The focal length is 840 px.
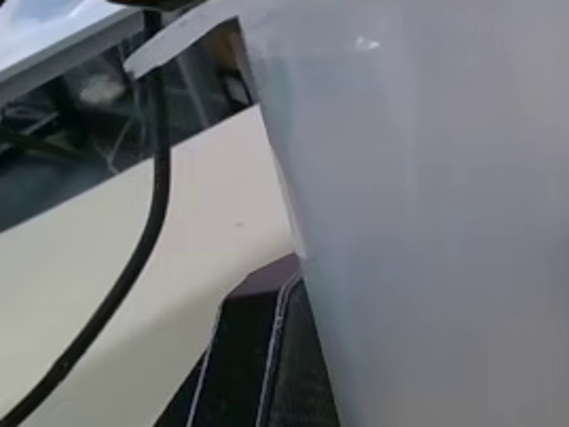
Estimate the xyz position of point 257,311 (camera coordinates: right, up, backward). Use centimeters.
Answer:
(-0.2, -0.9, -8.0)

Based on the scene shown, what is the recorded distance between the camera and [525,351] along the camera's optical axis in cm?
7.7

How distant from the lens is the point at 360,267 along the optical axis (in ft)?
0.257

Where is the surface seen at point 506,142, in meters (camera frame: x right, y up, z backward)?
(0.020, 0.006, -0.072)

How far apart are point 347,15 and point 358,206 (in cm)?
1.7

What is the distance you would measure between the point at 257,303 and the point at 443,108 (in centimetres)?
2.6

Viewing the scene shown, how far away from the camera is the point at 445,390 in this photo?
0.260ft

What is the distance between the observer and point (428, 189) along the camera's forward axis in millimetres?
74

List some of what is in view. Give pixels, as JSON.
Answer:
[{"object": "clear barrel", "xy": [445, 237]}]

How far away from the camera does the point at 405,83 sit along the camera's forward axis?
0.072 meters

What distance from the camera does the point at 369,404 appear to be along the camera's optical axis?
83 millimetres

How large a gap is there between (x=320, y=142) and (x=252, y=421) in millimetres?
26

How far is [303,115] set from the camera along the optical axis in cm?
7.7

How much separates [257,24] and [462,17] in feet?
0.061

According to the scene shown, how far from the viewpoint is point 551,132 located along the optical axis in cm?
7.3
